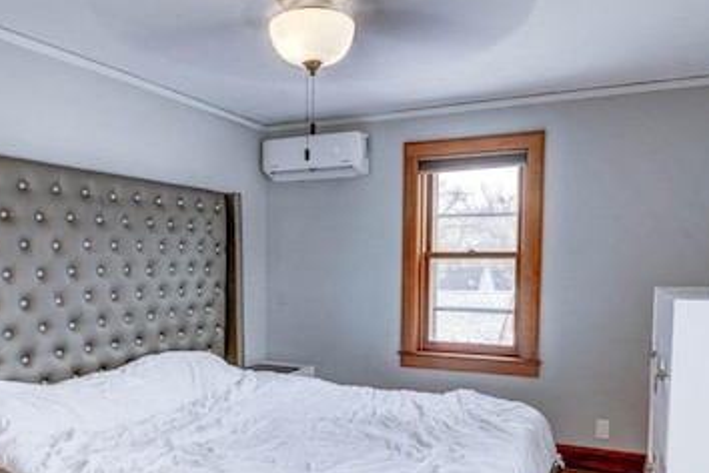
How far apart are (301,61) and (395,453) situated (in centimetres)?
140

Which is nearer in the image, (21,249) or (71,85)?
(21,249)

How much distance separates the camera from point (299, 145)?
13.5 ft

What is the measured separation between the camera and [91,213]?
9.29ft

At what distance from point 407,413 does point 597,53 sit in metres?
1.88

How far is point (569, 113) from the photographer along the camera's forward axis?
12.1 ft

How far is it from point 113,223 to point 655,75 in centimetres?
285

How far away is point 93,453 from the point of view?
2.00 metres

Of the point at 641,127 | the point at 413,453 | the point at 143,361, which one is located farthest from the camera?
the point at 641,127

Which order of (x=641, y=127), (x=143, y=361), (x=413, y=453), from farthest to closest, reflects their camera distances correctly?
1. (x=641, y=127)
2. (x=143, y=361)
3. (x=413, y=453)

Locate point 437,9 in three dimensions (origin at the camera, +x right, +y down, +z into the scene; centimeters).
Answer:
(31, -85, 248)

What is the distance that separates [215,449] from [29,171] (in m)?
1.41

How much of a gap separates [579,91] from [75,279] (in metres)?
2.86

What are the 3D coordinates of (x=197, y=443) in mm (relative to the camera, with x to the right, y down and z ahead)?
(-600, 791, 2226)

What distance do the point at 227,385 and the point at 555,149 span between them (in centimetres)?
230

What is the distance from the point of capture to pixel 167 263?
3.27 metres

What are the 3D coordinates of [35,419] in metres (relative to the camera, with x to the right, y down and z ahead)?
(-1.16, 0.66, 2.09)

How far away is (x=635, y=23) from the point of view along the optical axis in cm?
269

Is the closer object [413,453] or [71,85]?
[413,453]

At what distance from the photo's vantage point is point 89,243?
9.23 feet

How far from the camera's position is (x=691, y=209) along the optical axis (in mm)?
3449

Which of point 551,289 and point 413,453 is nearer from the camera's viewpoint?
point 413,453

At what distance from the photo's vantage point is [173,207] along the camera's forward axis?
3.32m
